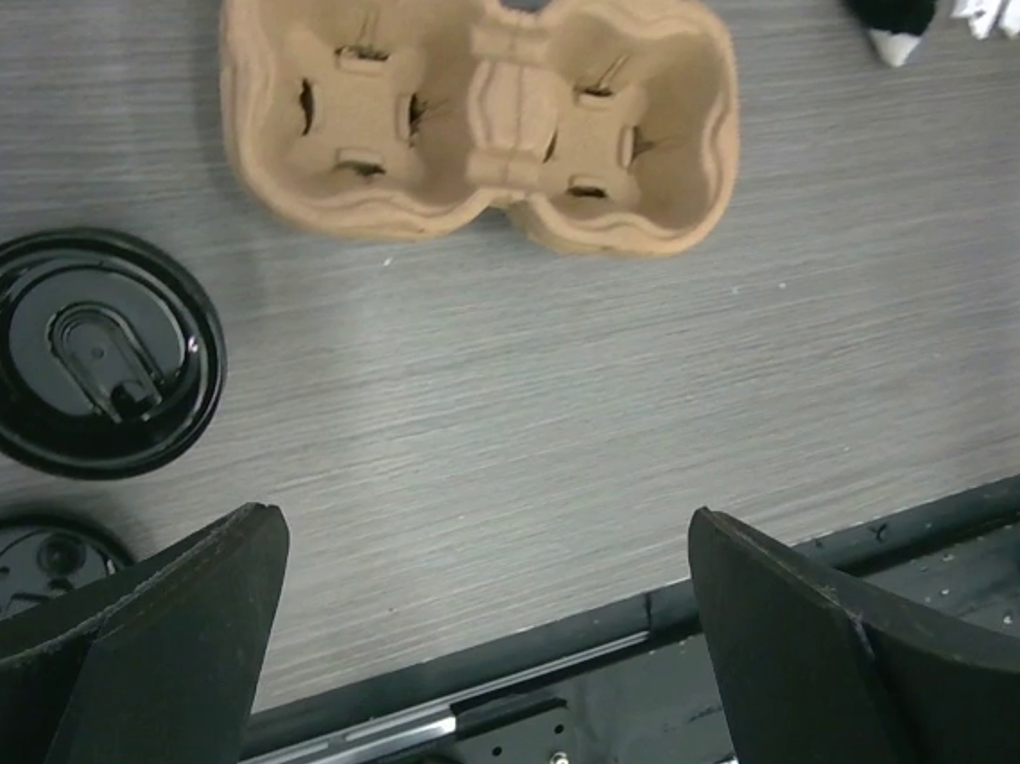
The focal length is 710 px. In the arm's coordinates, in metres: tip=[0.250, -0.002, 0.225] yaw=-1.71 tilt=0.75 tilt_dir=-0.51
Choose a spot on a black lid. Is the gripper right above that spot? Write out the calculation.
Black lid: at (79, 345)
Spot straight below the gripper: (351, 394)
Offset right in the image ~ -0.104 m
Offset up in the image ~ 0.031 m
Image right, in the arm's axes = (cos(yaw), sin(yaw)) = (cos(-1.71), sin(-1.71)) = (-0.139, -0.990)
Image up, in the arm's axes = (-sin(yaw), cos(yaw)) = (0.990, -0.139)
Move = offset right * image right + offset up * image up = -0.104 * (-0.139, -0.990) + 0.031 * (0.990, -0.139) = (0.045, 0.099) m
New position = tip + move = (0.250, -0.002) + (0.045, 0.099) = (0.295, 0.097) m
Distance to move = sqrt(0.045**2 + 0.099**2) = 0.109 m
Lined up (within 0.02 m)? 0.109 >= 0.02, so no
